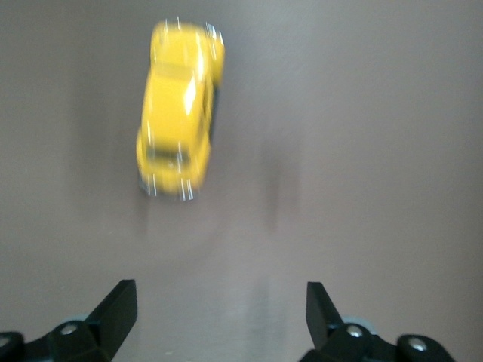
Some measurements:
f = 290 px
Operator: For the yellow car, give the up-or-down offset from the gripper's boresight in the wrist image. [millimetres]
Robot: Up: 81 millimetres.
Operator: In gripper-forward terms, how far away is the yellow car from the tips? [millimetres]
Robot: 8 millimetres.
Operator: Looking down from my wrist, is the yellow car off to my left? (Y/N)
Robot: Y.
